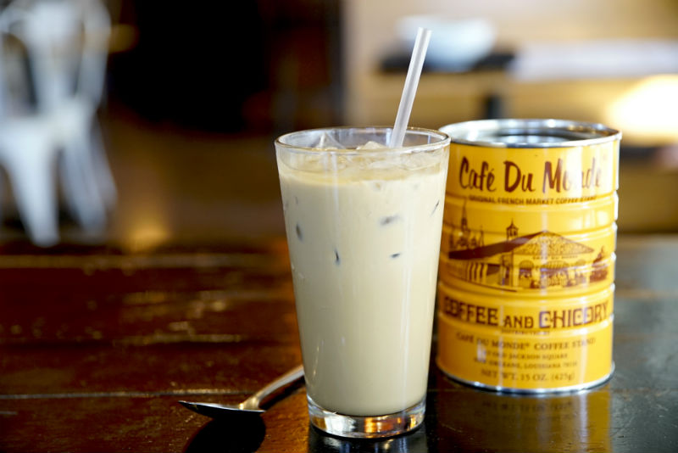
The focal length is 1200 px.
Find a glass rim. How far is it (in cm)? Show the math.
Location: (369, 151)
Opposite edges: (275, 142), (449, 139)
Apparent span = sqrt((449 - 275)**2 + (142 - 139)**2) = 174 px
True span ~ 8.6 cm
Depth = focal length * true span / apparent span = 1200 * 8.6 / 174 = 59.3 cm
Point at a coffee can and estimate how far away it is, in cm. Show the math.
Location: (528, 254)
Opposite edges: (523, 391), (536, 119)
Apparent span = sqrt((536 - 523)**2 + (391 - 119)**2) = 272 px
True span ~ 14.4 cm
Depth = focal length * true span / apparent span = 1200 * 14.4 / 272 = 63.5 cm
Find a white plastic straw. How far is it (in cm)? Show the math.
Location: (410, 87)
Opposite edges: (394, 147), (425, 28)
Apparent span = sqrt((425 - 394)**2 + (147 - 28)**2) = 123 px
True span ~ 6.1 cm
Depth = focal length * true span / apparent span = 1200 * 6.1 / 123 = 59.5 cm
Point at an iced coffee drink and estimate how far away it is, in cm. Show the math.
Location: (364, 271)
Opposite edges: (359, 128), (367, 436)
Apparent span = sqrt((367 - 359)**2 + (436 - 128)**2) = 308 px
True span ~ 15.2 cm
Depth = focal length * true span / apparent span = 1200 * 15.2 / 308 = 59.2 cm
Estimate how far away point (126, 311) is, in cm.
79.8
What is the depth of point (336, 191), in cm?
57.2
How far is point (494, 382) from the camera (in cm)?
64.2
